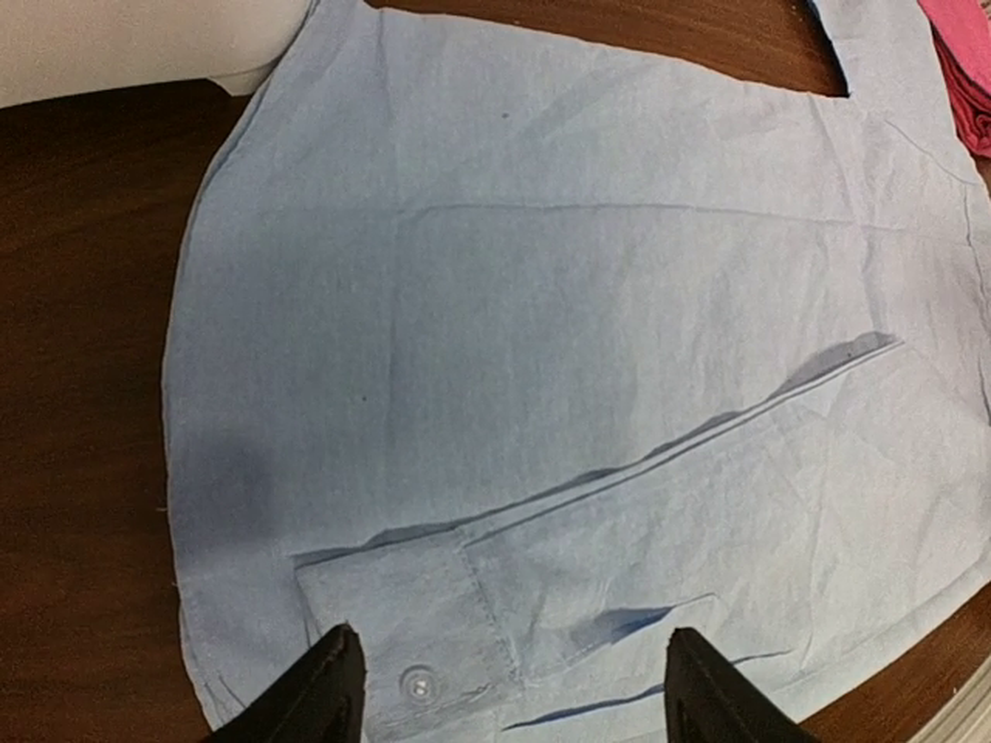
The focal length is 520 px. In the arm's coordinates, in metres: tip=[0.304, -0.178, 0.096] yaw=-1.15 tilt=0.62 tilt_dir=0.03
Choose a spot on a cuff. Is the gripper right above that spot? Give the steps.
Cuff: pixel (395, 612)
Where the gripper would land: (449, 570)
Gap right in the picture ≈ -0.019 m
Gap up in the picture ≈ -0.016 m
Picture right, in the arm's axes = (cos(yaw), sin(yaw)) = (cos(-1.15), sin(-1.15)) = (0.408, -0.913)
Picture up, in the arm's axes = (-sin(yaw), cos(yaw)) = (0.913, 0.408)
Move = gap right × picture right + gap up × picture up = -0.019 × (0.408, -0.913) + (-0.016) × (0.913, 0.408) = (-0.022, 0.011) m
Target = tip + move = (0.304, -0.178) + (-0.022, 0.011) = (0.282, -0.167) m
Distance to move = √((-0.022)² + 0.011²) = 0.025 m
Lined up (within 0.02 m)? 0.025 ≥ 0.02, so no
